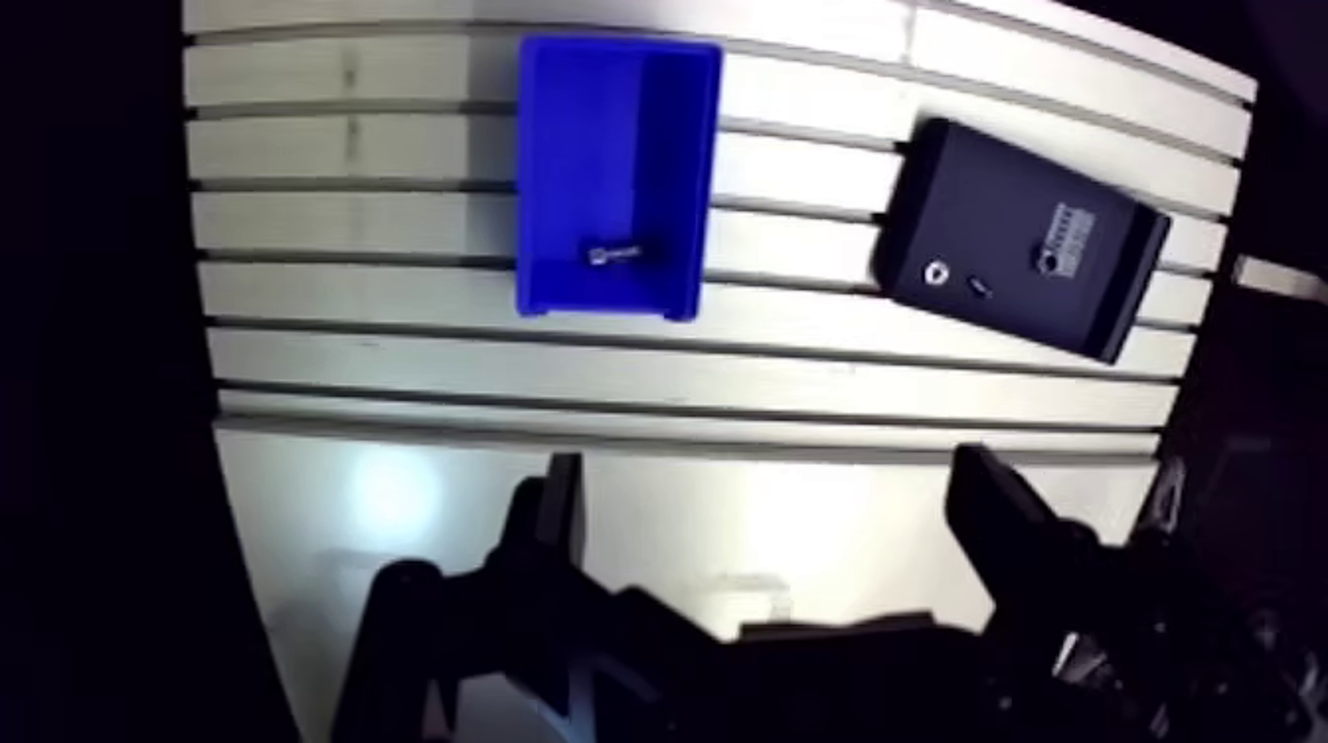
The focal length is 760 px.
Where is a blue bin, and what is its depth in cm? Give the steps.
Pixel: (611, 121)
Endpoints: (517, 173), (712, 181)
Size in pixels = √((712 − 517)² + (181 − 173)²) = 195 px
Actual size ≈ 10.3 cm
Depth = focal length × actual size / size in pixels = 760 × 10.3 / 195 = 40.1 cm
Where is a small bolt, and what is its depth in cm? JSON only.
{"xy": [619, 249], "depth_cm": 46.8}
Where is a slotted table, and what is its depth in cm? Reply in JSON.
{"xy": [591, 396], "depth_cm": 52.2}
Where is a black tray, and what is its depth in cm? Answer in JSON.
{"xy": [1016, 238], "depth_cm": 47.8}
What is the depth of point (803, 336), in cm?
51.0
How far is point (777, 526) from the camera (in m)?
0.57
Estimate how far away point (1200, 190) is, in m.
0.47
